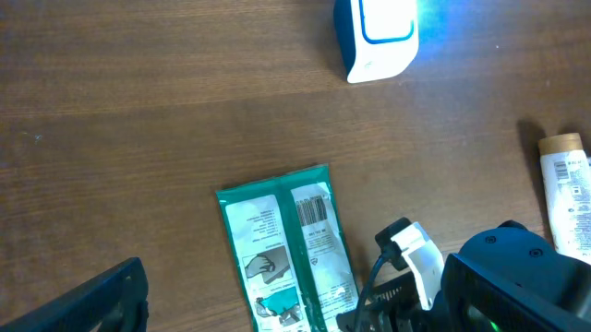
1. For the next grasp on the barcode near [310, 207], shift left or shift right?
Right
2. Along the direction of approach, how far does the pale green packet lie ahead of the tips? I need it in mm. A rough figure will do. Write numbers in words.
Two hundred seven millimetres
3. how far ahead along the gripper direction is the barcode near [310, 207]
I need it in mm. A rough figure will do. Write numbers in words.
Two hundred forty millimetres
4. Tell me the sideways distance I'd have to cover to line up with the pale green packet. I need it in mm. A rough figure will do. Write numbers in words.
Left: ten millimetres
